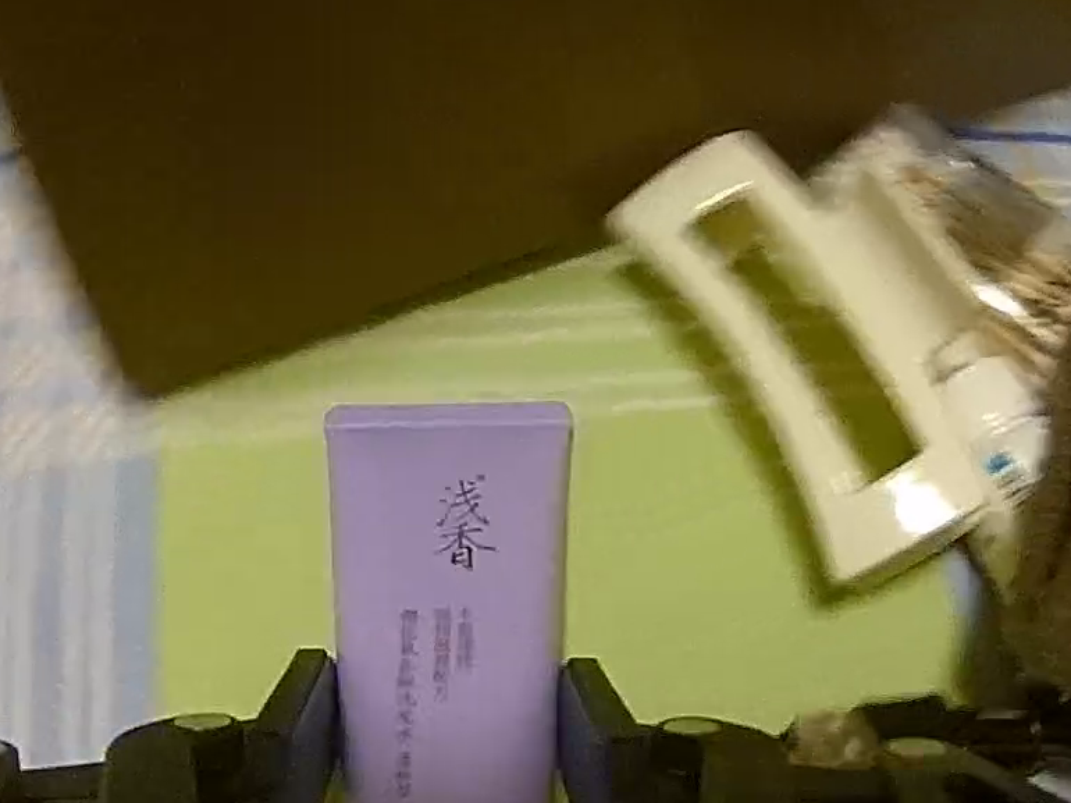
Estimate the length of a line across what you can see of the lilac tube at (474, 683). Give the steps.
True size ≈ 2.6 cm
Opposite edges: (340, 686), (556, 682)
Apparent size = sqrt((556 - 340)^2 + (686 - 682)^2) = 216 px
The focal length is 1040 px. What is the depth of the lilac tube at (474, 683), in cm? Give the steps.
Distance = focal length * true size / apparent size = 1040 * 2.6 / 216 = 12.5 cm
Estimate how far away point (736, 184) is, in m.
0.19
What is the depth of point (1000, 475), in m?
0.16
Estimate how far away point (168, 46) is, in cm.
11.0
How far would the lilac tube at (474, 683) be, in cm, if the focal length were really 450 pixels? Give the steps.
Distance = focal length * true size / apparent size = 450 * 2.6 / 216 = 5.4 cm
